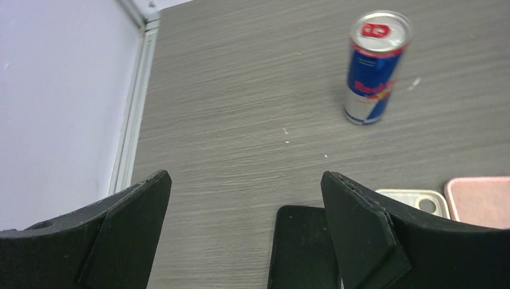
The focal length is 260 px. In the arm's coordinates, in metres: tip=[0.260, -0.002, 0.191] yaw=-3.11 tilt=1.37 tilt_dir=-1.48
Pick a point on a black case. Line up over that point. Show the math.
Black case: pixel (304, 247)
Spot straight below the gripper: (290, 230)
Gap right in the image ≈ 0.014 m
Gap up in the image ≈ -0.018 m
Image right, in the arm's axes = (cos(yaw), sin(yaw)) = (cos(-3.11), sin(-3.11)) = (-1.000, -0.032)
Image up, in the arm's axes = (-sin(yaw), cos(yaw)) = (0.032, -1.000)
Move = gap right × image right + gap up × image up = 0.014 × (-1.000, -0.032) + (-0.018) × (0.032, -1.000) = (-0.015, 0.018) m
Goal = tip + move = (0.260, -0.002) + (-0.015, 0.018) = (0.245, 0.016) m
Distance to move = √((-0.015)² + 0.018²) = 0.023 m
Already lined up (within 0.02 m)? 0.023 ≥ 0.02, so no
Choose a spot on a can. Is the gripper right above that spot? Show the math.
Can: pixel (373, 65)
Spot straight below the gripper: (290, 230)
Gap right in the image ≈ 0.102 m
Gap up in the image ≈ 0.128 m
Image right, in the arm's axes = (cos(yaw), sin(yaw)) = (cos(-3.11), sin(-3.11)) = (-1.000, -0.032)
Image up, in the arm's axes = (-sin(yaw), cos(yaw)) = (0.032, -1.000)
Move = gap right × image right + gap up × image up = 0.102 × (-1.000, -0.032) + 0.128 × (0.032, -1.000) = (-0.098, -0.131) m
Goal = tip + move = (0.260, -0.002) + (-0.098, -0.131) = (0.162, -0.133) m
Distance to move = √((-0.098)² + (-0.131)²) = 0.164 m
Lined up (within 0.02 m)? 0.164 ≥ 0.02, so no
